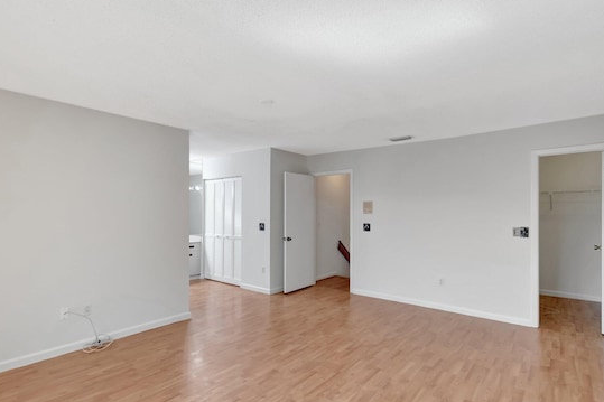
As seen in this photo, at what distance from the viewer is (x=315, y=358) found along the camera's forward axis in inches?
121

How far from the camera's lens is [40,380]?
2.65m

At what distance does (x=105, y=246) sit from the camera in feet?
11.5

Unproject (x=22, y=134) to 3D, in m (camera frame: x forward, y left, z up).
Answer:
(2.99, 2.54, 0.60)

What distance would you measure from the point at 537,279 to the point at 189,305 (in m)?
4.60

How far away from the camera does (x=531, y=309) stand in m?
3.98

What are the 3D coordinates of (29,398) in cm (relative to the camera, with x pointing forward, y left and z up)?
(240, 205, -149)

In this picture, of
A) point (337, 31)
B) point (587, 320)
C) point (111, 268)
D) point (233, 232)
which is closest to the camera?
point (337, 31)

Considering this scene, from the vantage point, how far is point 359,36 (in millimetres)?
2031

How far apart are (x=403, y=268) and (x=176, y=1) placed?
449 centimetres

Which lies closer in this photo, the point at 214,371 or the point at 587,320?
the point at 214,371

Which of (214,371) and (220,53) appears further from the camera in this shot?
(214,371)

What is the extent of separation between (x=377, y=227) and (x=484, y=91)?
2819mm

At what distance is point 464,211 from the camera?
454 centimetres

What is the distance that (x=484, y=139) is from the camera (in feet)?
14.5

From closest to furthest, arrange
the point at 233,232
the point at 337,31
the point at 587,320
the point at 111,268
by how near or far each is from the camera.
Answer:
1. the point at 337,31
2. the point at 111,268
3. the point at 587,320
4. the point at 233,232

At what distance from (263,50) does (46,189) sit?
252 centimetres

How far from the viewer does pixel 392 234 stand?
518cm

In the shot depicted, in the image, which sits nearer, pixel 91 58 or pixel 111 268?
pixel 91 58

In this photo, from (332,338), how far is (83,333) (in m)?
2.58

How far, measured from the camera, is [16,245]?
2908 mm

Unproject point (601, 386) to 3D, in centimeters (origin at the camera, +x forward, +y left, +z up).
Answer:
(259, -238, -148)

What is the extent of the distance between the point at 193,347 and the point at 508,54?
368 cm
